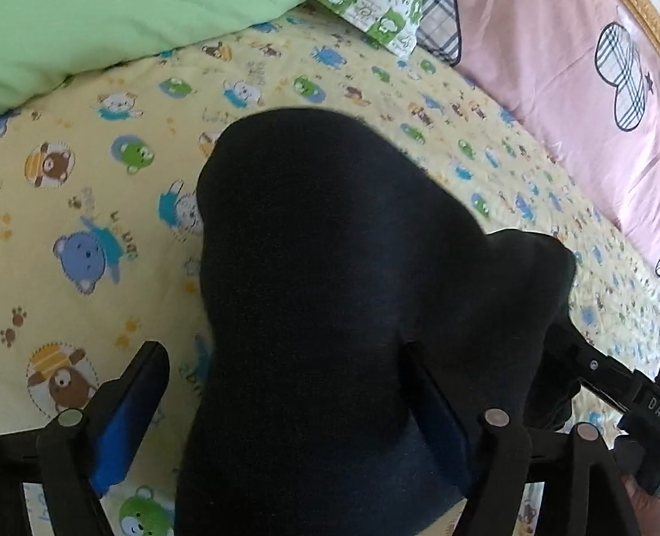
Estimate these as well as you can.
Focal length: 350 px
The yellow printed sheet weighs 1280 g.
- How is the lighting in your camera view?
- Bright enough to see clearly
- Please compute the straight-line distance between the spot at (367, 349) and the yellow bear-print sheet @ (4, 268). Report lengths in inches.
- ~5.8 inches
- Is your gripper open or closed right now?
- Open
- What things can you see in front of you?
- Dark folded cloth, yellow printed sheet, green pillow, pink fabric, gripper
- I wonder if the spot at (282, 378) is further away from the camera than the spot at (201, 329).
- no
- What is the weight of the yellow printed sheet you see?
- 1280 g
